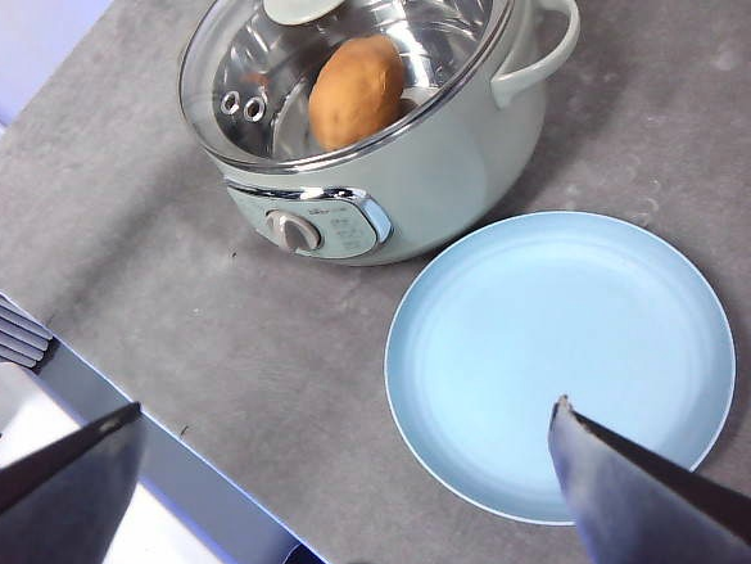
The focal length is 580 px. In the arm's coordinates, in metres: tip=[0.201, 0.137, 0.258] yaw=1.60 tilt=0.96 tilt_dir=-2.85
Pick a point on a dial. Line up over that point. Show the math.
Dial: pixel (293, 231)
Spot straight below the gripper: (492, 562)
Error right in the image: about -0.094 m
Error up in the image: about 0.193 m
Image right, in the arm's axes = (cos(yaw), sin(yaw)) = (cos(1.60), sin(1.60)) = (-0.029, 1.000)
Image up, in the arm's axes = (-sin(yaw), cos(yaw)) = (-1.000, -0.029)
Move = error right * image right + error up * image up = -0.094 * (-0.029, 1.000) + 0.193 * (-1.000, -0.029) = (-0.190, -0.100) m
Goal = tip + move = (0.201, 0.137) + (-0.190, -0.100) = (0.011, 0.037) m
Distance to move = sqrt((-0.190)^2 + (-0.100)^2) = 0.215 m
Lined up before moving (within 0.02 m)? 0.215 >= 0.02, so no
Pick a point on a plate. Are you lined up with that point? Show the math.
Plate: pixel (547, 305)
Spot straight below the gripper: (492, 562)
Error right in the image: about 0.056 m
Error up in the image: about 0.152 m
Image right, in the arm's axes = (cos(yaw), sin(yaw)) = (cos(1.60), sin(1.60)) = (-0.029, 1.000)
Image up, in the arm's axes = (-sin(yaw), cos(yaw)) = (-1.000, -0.029)
Move = error right * image right + error up * image up = 0.056 * (-0.029, 1.000) + 0.152 * (-1.000, -0.029) = (-0.154, 0.052) m
Goal = tip + move = (0.201, 0.137) + (-0.154, 0.052) = (0.047, 0.189) m
Distance to move = sqrt((-0.154)^2 + 0.052^2) = 0.163 m
Lined up (within 0.02 m)? 0.163 >= 0.02, so no
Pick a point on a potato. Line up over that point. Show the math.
Potato: pixel (358, 86)
Spot straight below the gripper: (492, 562)
Error right in the image: about -0.042 m
Error up in the image: about 0.290 m
Image right, in the arm's axes = (cos(yaw), sin(yaw)) = (cos(1.60), sin(1.60)) = (-0.029, 1.000)
Image up, in the arm's axes = (-sin(yaw), cos(yaw)) = (-1.000, -0.029)
Move = error right * image right + error up * image up = -0.042 * (-0.029, 1.000) + 0.290 * (-1.000, -0.029) = (-0.289, -0.050) m
Goal = tip + move = (0.201, 0.137) + (-0.289, -0.050) = (-0.088, 0.087) m
Distance to move = sqrt((-0.289)^2 + (-0.050)^2) = 0.293 m
Lined up before moving (within 0.02 m)? 0.293 >= 0.02, so no
